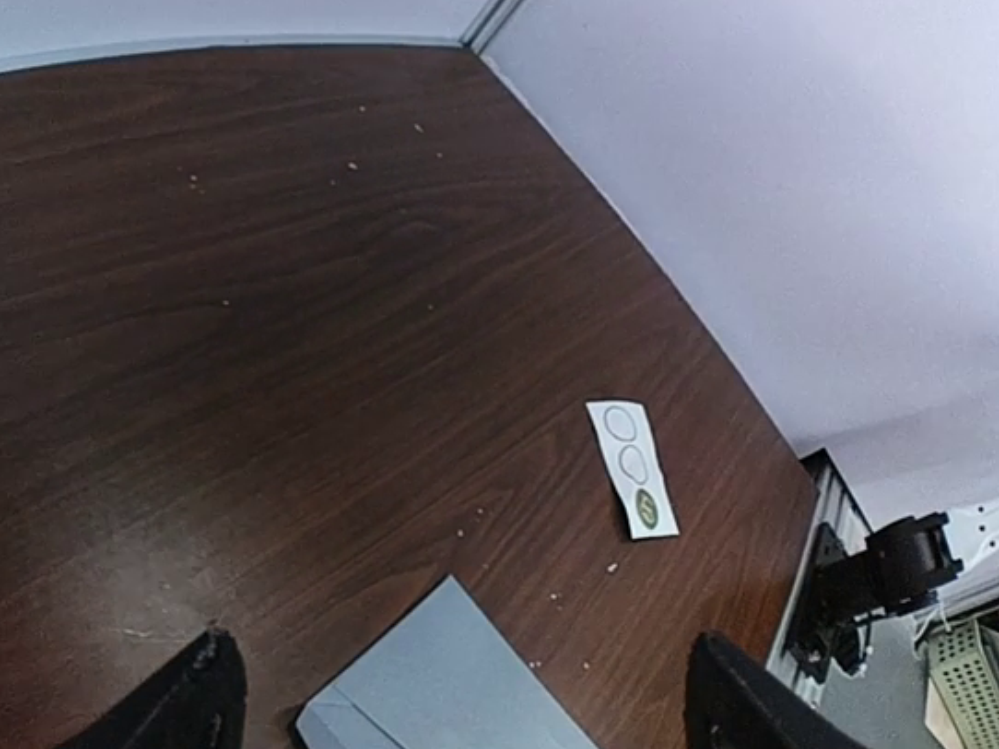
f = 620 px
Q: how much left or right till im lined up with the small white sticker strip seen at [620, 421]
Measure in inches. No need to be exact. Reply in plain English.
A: Measured left/right from the fingertips, the small white sticker strip seen at [620, 421] sits 5 in to the right.
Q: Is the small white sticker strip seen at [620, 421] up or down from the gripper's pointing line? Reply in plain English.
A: In the gripper's own frame, pointing straight at the small white sticker strip seen at [620, 421] requires the gripper to move down.
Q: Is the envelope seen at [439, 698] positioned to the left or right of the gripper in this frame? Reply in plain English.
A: Relative to my fingers, the envelope seen at [439, 698] is on my left.
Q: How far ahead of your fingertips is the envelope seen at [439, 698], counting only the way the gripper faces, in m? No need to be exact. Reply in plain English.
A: The forward distance from the fingertips along the gripper's pointing direction to the envelope seen at [439, 698] is 0.12 m.
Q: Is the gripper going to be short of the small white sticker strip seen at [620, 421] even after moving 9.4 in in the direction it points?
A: Yep.
